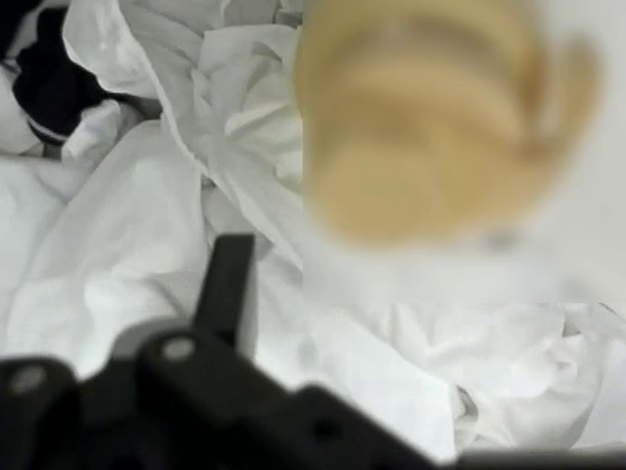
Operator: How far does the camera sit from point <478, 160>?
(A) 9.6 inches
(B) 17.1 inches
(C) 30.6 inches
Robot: (A)
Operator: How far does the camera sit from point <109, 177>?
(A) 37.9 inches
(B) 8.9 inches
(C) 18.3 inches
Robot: (C)
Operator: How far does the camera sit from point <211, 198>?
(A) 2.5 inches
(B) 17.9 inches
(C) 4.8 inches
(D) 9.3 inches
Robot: (B)
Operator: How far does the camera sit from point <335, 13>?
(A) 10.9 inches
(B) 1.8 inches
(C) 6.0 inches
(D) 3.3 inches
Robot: (A)
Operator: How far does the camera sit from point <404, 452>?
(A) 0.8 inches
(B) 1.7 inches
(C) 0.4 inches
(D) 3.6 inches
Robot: (D)
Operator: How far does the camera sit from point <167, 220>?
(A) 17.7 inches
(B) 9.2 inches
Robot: (A)
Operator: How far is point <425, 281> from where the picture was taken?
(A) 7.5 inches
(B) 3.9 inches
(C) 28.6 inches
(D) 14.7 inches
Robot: (D)
